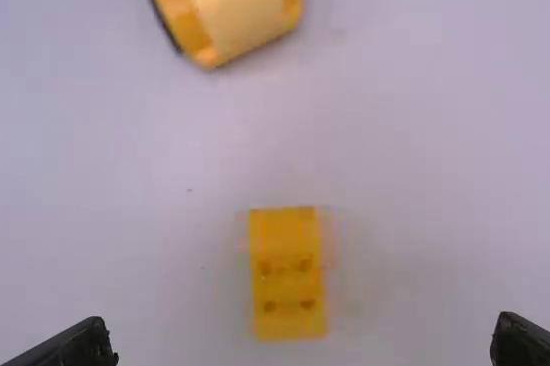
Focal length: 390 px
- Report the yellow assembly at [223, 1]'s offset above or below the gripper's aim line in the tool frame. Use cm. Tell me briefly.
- Just 7.4 centimeters up.
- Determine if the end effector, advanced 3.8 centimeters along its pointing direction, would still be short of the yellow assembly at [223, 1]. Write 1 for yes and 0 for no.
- 1
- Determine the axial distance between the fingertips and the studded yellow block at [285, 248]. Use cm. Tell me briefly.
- Roughly 7.0 centimeters.
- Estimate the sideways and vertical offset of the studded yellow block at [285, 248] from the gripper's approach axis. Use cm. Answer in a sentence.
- It's 0.7 centimeters to the left and 2.1 centimeters down in the gripper's frame.
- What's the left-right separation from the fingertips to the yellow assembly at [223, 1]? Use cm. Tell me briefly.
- It's 2.9 centimeters to the left.
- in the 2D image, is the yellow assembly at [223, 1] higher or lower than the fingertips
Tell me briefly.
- In the 2D image, the yellow assembly at [223, 1] appears higher than the fingertips.
